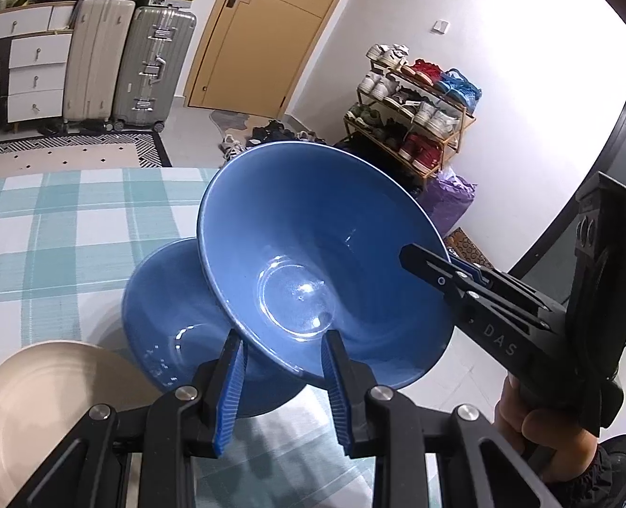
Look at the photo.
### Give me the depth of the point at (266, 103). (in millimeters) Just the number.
2999

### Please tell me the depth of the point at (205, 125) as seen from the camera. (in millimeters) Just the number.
2402

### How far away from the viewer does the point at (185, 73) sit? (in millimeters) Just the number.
2216

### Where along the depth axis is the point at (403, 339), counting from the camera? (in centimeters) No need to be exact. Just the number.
17

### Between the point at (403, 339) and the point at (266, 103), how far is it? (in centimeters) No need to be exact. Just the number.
340

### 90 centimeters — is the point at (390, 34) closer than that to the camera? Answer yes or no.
No

